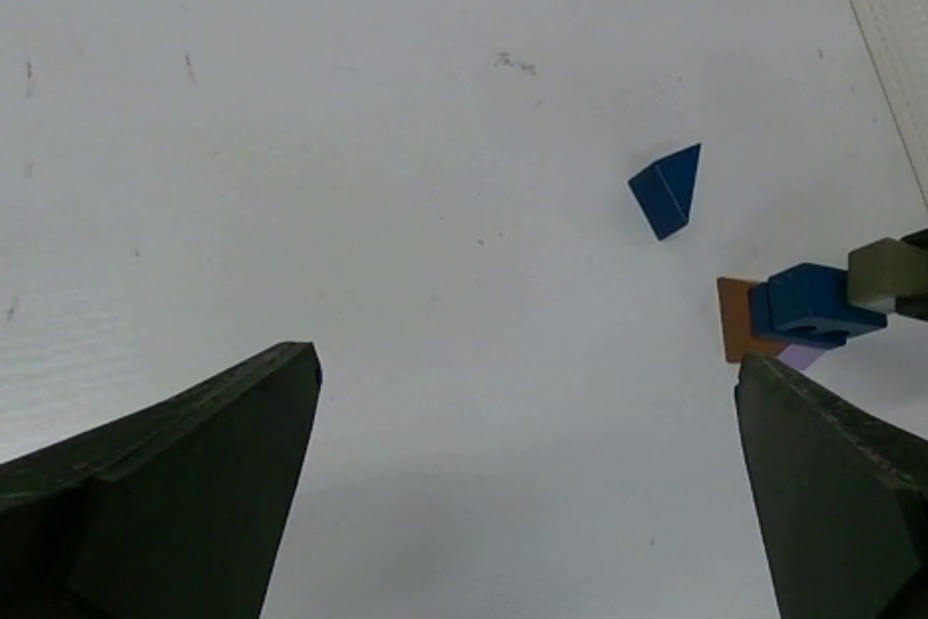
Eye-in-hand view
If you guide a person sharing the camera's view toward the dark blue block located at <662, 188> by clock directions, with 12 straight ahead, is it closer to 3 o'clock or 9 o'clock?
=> 3 o'clock
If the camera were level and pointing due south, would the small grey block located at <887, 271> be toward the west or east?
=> west
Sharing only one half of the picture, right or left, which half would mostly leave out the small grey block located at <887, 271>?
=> left
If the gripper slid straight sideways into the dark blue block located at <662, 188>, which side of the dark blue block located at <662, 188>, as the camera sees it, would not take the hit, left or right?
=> right
